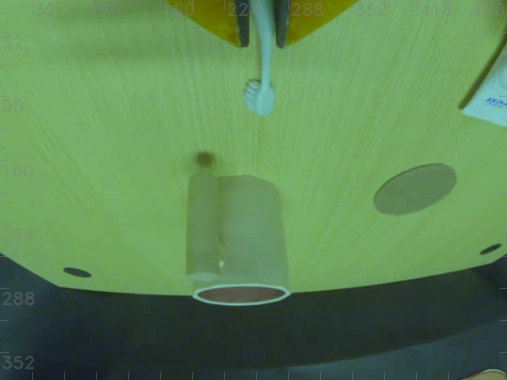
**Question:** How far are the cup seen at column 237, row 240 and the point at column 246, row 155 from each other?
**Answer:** ~3.0 inches

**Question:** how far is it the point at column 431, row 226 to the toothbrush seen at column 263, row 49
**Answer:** ~14.8 inches

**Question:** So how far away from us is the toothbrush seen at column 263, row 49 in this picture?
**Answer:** ~5.8 inches

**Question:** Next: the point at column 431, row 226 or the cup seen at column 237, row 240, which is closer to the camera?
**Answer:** The cup seen at column 237, row 240

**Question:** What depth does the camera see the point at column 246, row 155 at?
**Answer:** ~9.5 inches

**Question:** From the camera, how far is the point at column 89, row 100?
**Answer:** ~7.1 inches

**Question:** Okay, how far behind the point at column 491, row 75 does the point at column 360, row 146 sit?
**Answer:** ~3.5 inches

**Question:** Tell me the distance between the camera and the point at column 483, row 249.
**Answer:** ~21.0 inches

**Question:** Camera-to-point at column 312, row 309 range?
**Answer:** ~23.6 inches

